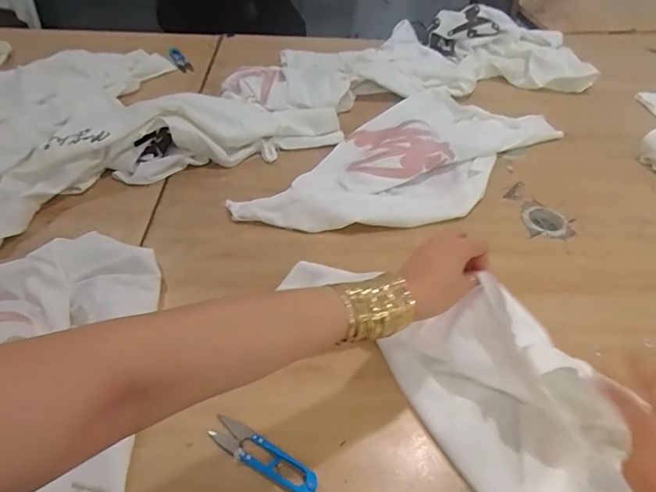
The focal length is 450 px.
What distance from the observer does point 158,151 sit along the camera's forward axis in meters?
0.754

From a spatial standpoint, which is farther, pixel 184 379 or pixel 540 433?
pixel 540 433

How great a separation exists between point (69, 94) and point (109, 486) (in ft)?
2.418

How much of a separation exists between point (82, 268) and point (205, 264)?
150 mm

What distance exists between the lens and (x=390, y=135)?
0.809 metres

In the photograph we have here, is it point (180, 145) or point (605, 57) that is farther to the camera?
point (605, 57)

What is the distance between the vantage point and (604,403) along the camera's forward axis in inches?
17.86

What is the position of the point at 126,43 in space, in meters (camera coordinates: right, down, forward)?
(-0.552, -0.554, 1.217)

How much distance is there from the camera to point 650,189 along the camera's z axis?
73.8cm

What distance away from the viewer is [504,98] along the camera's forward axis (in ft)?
3.141

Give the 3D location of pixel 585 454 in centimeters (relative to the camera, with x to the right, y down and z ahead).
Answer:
(24.7, 20.0, 42.7)

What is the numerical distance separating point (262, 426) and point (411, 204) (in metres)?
0.398

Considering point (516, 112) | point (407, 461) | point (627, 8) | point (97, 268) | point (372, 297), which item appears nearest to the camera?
point (372, 297)

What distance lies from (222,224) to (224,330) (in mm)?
398

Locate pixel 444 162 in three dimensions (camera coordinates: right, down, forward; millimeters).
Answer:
(196, -140, 749)

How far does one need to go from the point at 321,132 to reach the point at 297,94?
0.088 meters

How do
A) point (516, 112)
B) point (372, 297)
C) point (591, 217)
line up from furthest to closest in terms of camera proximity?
point (516, 112), point (591, 217), point (372, 297)

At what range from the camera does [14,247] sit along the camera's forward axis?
0.626m

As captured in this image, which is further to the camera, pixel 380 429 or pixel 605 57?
pixel 605 57

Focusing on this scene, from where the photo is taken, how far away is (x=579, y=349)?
1.744 ft

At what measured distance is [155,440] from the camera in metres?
0.437

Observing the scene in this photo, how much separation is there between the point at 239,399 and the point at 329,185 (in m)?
0.360

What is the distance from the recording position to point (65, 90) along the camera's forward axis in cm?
85.4
